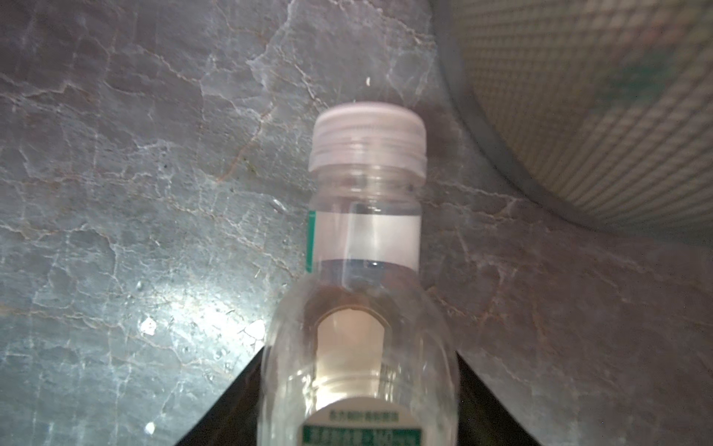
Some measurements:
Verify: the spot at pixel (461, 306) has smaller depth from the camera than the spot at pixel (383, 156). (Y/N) N.
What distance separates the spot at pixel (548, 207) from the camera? About 4.8 in.
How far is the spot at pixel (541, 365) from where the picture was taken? About 4.9 in.
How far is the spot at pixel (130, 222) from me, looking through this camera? About 4.5 in.
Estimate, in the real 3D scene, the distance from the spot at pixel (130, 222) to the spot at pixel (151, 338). About 2.0 in.
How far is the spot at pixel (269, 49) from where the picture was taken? About 4.6 in.
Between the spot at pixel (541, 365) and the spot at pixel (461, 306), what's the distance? About 2.0 in.
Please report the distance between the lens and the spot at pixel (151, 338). About 4.5 in.
